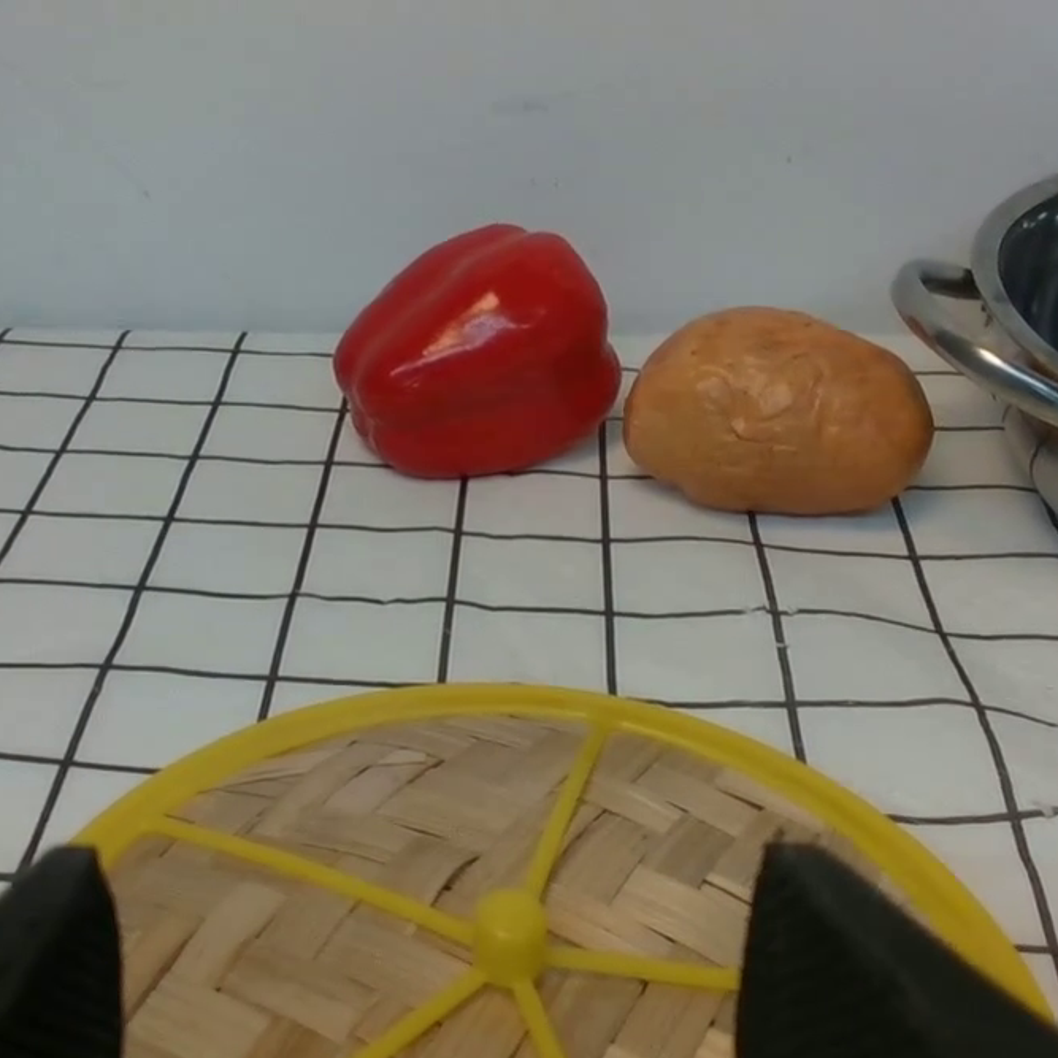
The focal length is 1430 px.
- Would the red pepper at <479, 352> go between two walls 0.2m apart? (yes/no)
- yes
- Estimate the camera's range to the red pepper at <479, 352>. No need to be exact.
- 45cm
